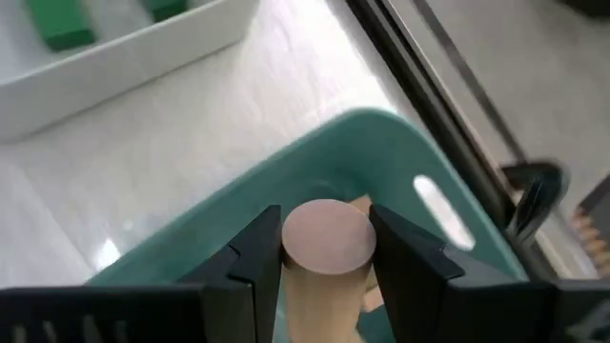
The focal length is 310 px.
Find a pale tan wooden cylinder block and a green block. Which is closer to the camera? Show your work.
Pale tan wooden cylinder block: pixel (329, 239), depth ≈ 9.2 cm
Green block: pixel (60, 19), depth ≈ 16.7 cm
Comparison: 9.2 < 16.7
Closer: pale tan wooden cylinder block
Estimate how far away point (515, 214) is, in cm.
22.7
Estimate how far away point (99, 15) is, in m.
0.186
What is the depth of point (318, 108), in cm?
22.0
